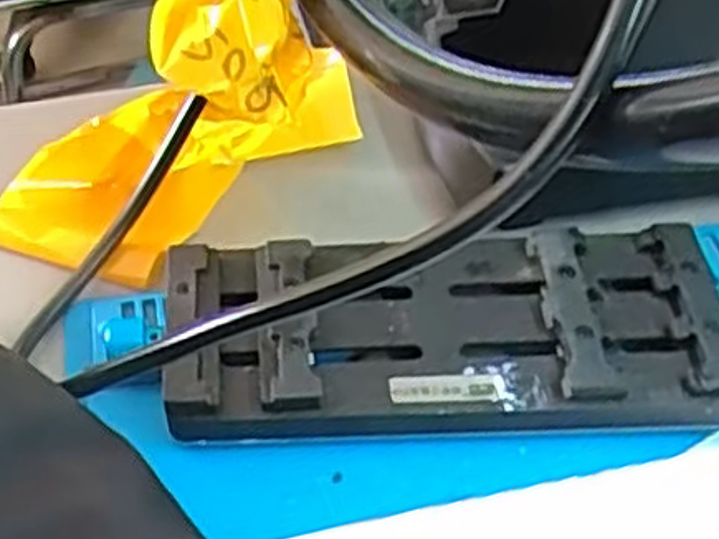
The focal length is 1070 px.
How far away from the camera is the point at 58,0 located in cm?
108.1

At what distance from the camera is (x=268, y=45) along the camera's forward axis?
0.995 ft

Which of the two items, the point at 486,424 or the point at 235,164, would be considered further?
the point at 235,164

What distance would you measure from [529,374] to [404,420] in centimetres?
3.6

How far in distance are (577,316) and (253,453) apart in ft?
0.32

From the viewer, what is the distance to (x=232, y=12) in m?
0.29

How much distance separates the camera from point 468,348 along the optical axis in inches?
12.03

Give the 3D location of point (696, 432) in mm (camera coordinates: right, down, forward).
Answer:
(86, 42, 298)

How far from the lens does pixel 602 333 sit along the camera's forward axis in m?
0.31

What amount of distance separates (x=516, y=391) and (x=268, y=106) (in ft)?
0.34

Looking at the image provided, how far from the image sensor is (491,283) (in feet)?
1.05

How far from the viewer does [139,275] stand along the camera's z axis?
0.34 m

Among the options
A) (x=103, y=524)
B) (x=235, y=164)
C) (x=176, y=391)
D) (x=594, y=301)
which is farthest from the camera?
(x=235, y=164)

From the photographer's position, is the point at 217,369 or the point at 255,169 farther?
the point at 255,169

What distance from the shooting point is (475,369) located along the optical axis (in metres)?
0.30

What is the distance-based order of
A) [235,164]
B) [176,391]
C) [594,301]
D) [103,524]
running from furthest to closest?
[235,164] > [594,301] > [176,391] > [103,524]

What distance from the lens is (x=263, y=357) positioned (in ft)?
0.97

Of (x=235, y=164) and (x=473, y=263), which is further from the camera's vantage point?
(x=235, y=164)

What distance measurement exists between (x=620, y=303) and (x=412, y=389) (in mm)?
67

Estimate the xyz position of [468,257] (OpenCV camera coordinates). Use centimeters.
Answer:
(3.1, -0.4, 32.3)

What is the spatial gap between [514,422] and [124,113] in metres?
0.15

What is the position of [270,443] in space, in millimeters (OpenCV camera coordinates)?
(-25, 48, 295)

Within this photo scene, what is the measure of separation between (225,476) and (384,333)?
2.36 inches
